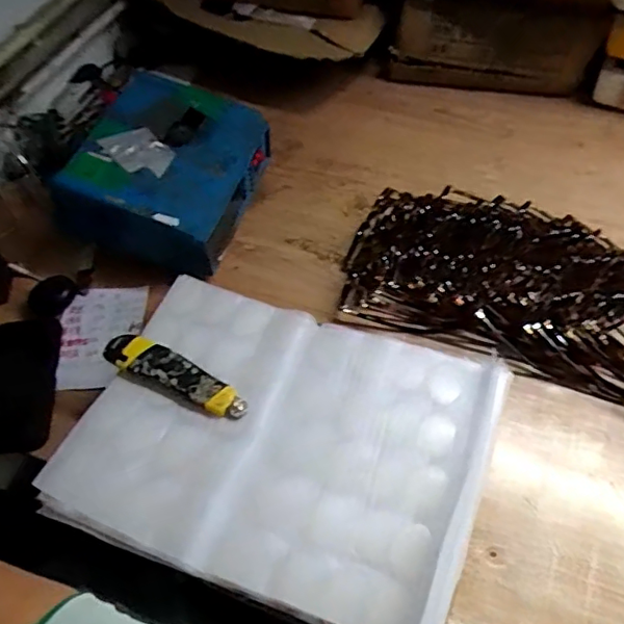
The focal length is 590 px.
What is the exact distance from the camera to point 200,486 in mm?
545

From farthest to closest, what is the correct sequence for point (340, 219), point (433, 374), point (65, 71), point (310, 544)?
1. point (65, 71)
2. point (340, 219)
3. point (433, 374)
4. point (310, 544)

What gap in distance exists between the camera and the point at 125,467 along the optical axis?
21.65 inches

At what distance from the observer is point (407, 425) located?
0.57m

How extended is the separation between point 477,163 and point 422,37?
0.23 m

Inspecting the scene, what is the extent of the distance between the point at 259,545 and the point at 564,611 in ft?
0.90

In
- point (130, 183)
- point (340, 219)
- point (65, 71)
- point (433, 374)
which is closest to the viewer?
point (433, 374)

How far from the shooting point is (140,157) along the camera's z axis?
28.50 inches

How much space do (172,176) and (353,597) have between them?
0.50 m

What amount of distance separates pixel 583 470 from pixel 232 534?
354 mm

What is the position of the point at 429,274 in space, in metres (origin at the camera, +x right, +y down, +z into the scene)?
(0.136, -0.044, 0.691)

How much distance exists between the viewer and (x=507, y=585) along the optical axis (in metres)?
0.54

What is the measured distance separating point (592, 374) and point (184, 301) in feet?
1.51

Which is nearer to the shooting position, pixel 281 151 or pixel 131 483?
pixel 131 483

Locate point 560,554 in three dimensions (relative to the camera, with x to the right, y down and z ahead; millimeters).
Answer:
(229, 225, 549)

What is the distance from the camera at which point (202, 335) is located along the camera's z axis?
2.116 feet

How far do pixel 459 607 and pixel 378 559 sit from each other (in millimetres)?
103

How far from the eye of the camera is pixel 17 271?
0.77m

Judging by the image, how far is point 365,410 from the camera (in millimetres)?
576

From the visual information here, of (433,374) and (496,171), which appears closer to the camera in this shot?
(433,374)

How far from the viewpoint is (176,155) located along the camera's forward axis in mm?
742

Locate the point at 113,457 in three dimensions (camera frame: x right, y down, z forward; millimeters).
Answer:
(-185, 135, 553)

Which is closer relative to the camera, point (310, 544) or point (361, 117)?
point (310, 544)
